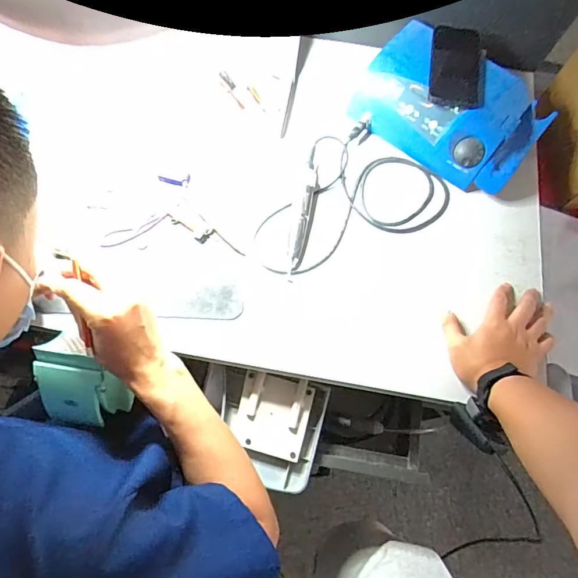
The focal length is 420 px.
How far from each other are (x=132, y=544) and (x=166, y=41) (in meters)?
0.717

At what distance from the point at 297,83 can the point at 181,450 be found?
0.612m

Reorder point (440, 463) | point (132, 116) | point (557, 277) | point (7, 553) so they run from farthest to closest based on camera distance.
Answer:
point (440, 463), point (557, 277), point (132, 116), point (7, 553)

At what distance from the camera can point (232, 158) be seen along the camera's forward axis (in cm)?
64.7

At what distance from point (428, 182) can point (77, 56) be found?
578 millimetres

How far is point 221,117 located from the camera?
0.674 metres

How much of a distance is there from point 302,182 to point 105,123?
31.4 cm

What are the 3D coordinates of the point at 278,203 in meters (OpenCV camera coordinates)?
(-0.015, -0.123, 0.608)

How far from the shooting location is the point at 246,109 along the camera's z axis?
0.684 metres

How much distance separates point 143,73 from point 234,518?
0.653 meters

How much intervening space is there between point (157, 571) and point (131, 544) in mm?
27

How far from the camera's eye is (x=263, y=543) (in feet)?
1.264

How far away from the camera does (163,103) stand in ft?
2.203

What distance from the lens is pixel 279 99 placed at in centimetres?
70.1

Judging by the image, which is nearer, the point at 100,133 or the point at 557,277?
the point at 100,133

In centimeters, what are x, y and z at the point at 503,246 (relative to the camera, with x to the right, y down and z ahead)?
(32.2, -6.3, 63.4)

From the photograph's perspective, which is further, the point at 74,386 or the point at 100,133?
the point at 100,133

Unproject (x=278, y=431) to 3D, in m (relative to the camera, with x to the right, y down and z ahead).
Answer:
(-0.015, 0.194, 0.576)

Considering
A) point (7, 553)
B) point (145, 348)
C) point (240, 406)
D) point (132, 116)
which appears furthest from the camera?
point (132, 116)

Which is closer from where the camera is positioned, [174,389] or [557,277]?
[174,389]

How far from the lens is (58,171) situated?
1.983 ft

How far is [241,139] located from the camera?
0.663 m

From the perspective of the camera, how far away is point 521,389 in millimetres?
440
